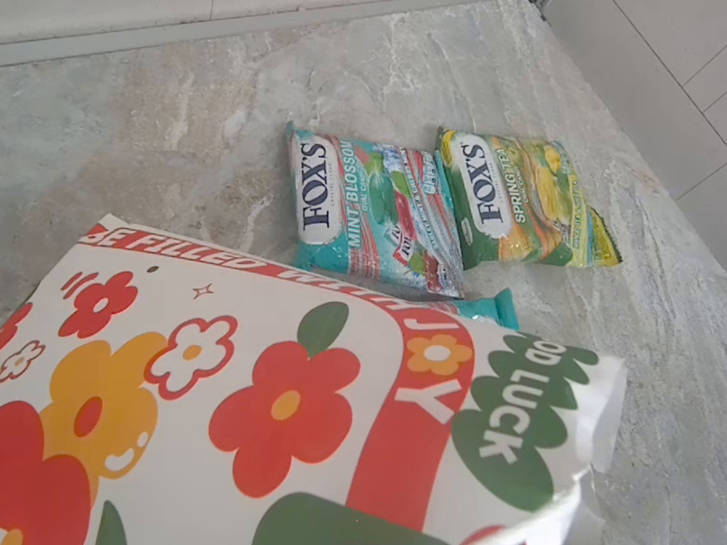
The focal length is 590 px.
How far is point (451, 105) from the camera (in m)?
0.607
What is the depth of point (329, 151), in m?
0.509
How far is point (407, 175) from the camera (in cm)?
53.3
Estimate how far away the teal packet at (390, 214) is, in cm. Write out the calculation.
True size: about 14.7 cm
Opposite edges: (295, 195), (456, 227)
Apparent size = sqrt((456 - 295)^2 + (227 - 195)^2) = 164 px
Distance from the camera = focal length * true size / apparent size = 590 * 14.7 / 164 = 52.9 cm
